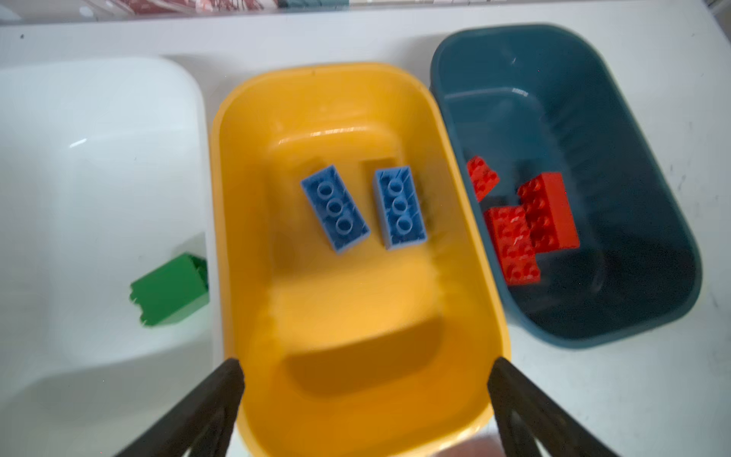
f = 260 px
moving the gripper 0.08 m forward: do the fingertips end up short of the blue studded plastic brick at pixel column 343, row 224? Format: JSON
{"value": true}
Which lateral direction should the end effector move to line up with the blue studded plastic brick at pixel column 343, row 224? Format: JSON
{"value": "left"}
Starting from the yellow tub at pixel column 366, row 337, which way in the image do you go to reach the blue studded plastic brick at pixel column 343, row 224: up or down? Format: JSON
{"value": "up"}
